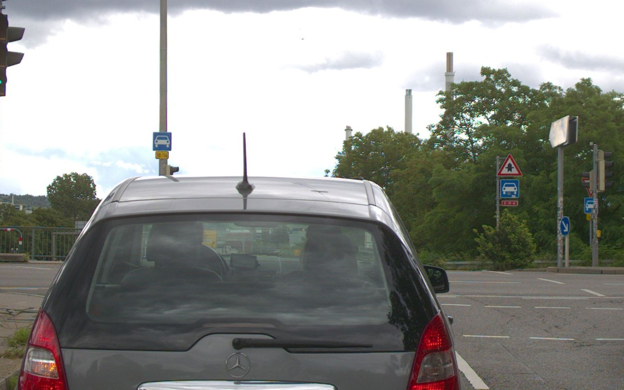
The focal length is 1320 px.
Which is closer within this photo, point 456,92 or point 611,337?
point 611,337

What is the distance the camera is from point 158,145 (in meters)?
41.8

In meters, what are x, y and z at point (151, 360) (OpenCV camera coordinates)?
(-0.55, 0.56, 4.50)

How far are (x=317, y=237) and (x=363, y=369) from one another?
0.48 m

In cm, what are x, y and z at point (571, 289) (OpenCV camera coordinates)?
(425, 154, 2159)

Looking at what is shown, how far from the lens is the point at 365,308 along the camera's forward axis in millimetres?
4491

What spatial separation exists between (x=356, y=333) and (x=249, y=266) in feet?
7.39

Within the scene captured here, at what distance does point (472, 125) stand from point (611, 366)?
6157cm

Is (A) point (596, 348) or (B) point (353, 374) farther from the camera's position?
(A) point (596, 348)

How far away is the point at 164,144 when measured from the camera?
41.6 metres

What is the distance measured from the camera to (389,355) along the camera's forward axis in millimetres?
4582

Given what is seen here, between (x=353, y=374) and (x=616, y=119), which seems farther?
(x=616, y=119)

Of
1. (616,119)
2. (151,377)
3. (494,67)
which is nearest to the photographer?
(151,377)

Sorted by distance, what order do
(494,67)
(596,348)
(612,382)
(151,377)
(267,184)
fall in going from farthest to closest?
(494,67) > (596,348) > (612,382) > (267,184) > (151,377)

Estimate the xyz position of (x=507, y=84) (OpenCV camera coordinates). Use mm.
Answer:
(10786, -6065, 72886)

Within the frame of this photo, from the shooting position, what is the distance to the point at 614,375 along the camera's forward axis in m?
11.2

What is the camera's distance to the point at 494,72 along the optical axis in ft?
243

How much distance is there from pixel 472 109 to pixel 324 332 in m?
67.1

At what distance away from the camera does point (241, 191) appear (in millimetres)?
4806

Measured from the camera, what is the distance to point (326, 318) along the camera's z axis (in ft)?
14.8

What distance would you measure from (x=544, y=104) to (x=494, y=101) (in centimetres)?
291

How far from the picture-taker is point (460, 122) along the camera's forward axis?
74000mm

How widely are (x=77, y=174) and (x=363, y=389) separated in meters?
1.23
